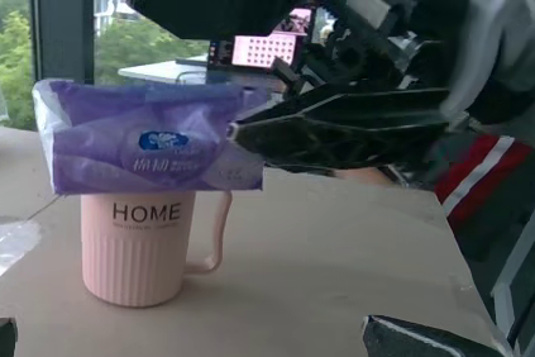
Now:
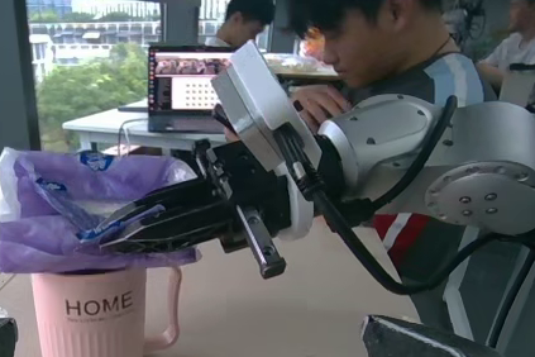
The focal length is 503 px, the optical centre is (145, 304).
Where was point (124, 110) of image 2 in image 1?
[182, 63]
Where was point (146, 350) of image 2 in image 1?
[186, 272]
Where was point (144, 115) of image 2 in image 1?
[202, 69]
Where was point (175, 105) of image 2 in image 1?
[235, 61]
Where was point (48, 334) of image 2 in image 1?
[92, 239]
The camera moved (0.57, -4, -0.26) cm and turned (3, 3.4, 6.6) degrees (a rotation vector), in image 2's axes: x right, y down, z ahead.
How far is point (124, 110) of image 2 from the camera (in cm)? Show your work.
Same point in image 1: (182, 63)
Lens distortion: small
Corrected for the turn = (182, 63) rotated by (-3, -3.4, -6.6) degrees = (126, 94)
Parallax in y = 94 - 110 = -16 px
Pixels from centre = 94 - 304 = -210 px
Depth = (focal length * move down - pixels from centre * move ahead) / parallax = (503 * (-4) - (-210) * (-0.26)) / (-16) = (-2012 - 54.6) / (-16) = -2066.6 / (-16) = 129.2 cm
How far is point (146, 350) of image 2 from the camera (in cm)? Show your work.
Same point in image 1: (186, 272)
Lens distortion: small
Corrected for the turn = (186, 272) rotated by (-3, -3.4, -6.6) degrees = (154, 296)
Parallax in y = 296 - 350 = -54 px
Pixels from centre = 296 - 304 = -8 px
Depth = (focal length * move down - pixels from centre * move ahead) / parallax = (503 * (-4) - (-8) * (-0.26)) / (-54) = (-2012 - 2.08) / (-54) = -2014.08 / (-54) = 37.3 cm
